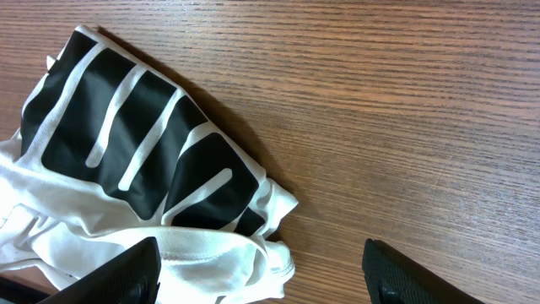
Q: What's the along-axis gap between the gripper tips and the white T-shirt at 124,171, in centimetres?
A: 7.9 centimetres.
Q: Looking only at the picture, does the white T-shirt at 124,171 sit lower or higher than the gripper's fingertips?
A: In the picture, the white T-shirt at 124,171 appears higher than the gripper's fingertips.
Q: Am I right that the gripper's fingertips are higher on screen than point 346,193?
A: No.
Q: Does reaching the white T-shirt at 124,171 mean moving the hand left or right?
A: From what I can see, left.
